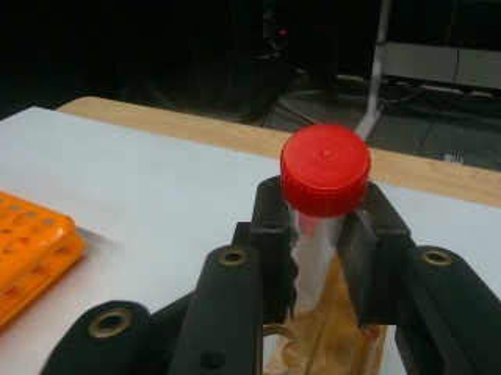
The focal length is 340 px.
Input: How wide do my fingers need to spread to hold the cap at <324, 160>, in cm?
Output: Roughly 1.7 centimetres.
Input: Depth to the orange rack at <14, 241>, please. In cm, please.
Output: About 26.8 centimetres from the camera.
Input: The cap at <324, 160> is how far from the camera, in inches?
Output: Approximately 2.6 inches.
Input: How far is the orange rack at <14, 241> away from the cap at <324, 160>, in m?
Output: roughly 0.303 metres
